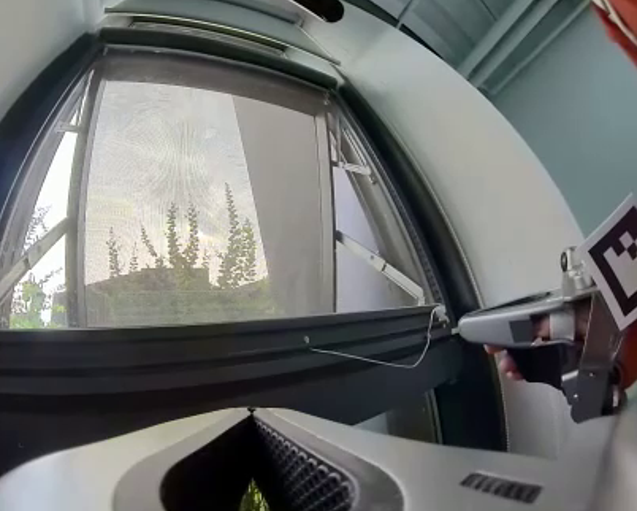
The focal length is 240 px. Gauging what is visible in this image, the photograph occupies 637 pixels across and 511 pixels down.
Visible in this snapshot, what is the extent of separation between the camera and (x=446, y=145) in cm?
52.8

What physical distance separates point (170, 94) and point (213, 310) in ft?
1.925

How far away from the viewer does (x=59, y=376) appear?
10.5 centimetres

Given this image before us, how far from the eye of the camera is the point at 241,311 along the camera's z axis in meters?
0.562

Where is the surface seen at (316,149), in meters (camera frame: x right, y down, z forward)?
(0.001, -0.341, 0.772)

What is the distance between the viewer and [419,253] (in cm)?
49.2

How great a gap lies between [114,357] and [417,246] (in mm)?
520

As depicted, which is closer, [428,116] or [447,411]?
[447,411]

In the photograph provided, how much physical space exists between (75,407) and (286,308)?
0.546 metres

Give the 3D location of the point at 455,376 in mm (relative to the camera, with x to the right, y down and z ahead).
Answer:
(261, 210, 399)

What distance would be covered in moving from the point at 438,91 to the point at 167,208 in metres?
0.700

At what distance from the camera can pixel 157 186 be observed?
1.561ft

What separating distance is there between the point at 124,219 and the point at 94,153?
187 mm

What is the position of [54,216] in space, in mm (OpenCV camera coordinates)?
(-476, -94, 282)

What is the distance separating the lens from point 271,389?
0.204 metres

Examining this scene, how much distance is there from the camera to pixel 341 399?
24.6 cm

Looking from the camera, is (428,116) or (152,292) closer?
(152,292)

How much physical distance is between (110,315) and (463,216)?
30.84 inches

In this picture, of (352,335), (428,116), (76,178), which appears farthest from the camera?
(428,116)

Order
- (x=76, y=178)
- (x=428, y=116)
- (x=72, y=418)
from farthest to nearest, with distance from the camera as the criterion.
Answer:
(x=428, y=116)
(x=76, y=178)
(x=72, y=418)

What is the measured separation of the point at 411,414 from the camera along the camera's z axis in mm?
464

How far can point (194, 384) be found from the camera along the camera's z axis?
16.5 cm
